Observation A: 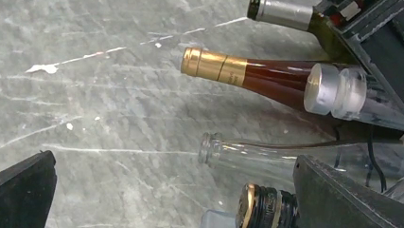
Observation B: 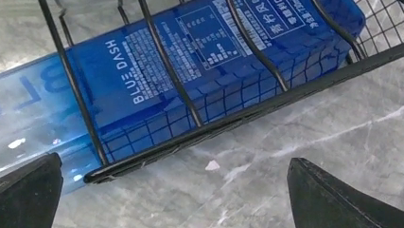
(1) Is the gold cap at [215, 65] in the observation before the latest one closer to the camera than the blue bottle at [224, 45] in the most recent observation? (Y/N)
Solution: N.
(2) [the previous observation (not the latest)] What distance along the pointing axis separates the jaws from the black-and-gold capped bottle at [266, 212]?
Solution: 0.7 in.
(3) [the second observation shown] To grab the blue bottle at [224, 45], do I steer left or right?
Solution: Right.
